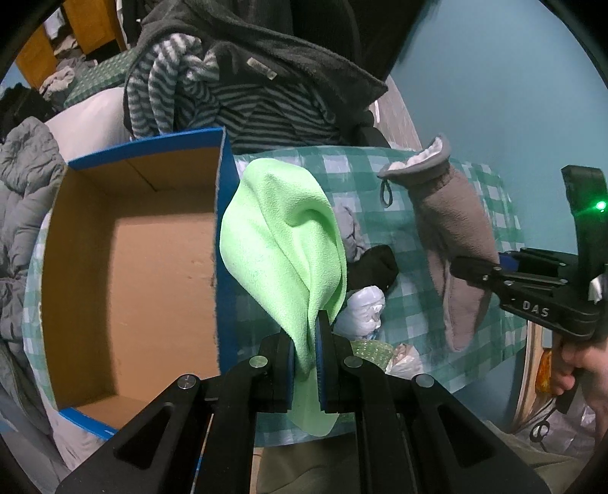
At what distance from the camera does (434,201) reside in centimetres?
15.7

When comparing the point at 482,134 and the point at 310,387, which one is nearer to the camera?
the point at 310,387

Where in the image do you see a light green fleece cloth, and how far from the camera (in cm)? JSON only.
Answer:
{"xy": [281, 243], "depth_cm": 11.6}

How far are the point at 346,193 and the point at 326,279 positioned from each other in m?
0.22

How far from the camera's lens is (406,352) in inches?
8.95

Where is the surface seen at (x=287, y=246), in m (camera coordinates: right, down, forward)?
(-0.008, -0.005, 0.117)

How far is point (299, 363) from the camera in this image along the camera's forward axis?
3.90 inches

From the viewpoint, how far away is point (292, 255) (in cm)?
11.6

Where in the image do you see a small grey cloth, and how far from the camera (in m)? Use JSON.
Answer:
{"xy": [349, 236], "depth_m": 0.242}

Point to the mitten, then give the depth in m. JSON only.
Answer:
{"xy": [452, 228], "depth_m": 0.157}

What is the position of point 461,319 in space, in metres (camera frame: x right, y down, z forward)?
(0.145, 0.058, 0.171)

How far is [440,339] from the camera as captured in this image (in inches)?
11.05

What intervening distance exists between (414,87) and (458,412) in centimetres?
99.8

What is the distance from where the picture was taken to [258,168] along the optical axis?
0.12 metres

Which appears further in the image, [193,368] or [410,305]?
[410,305]

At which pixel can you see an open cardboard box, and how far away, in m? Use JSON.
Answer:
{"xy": [158, 285], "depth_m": 0.252}

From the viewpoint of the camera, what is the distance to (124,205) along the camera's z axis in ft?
0.87

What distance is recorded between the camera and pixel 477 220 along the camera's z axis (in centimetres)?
14.4

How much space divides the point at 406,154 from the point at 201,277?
1.190 feet

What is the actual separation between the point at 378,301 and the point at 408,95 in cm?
91.3

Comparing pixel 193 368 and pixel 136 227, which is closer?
pixel 193 368
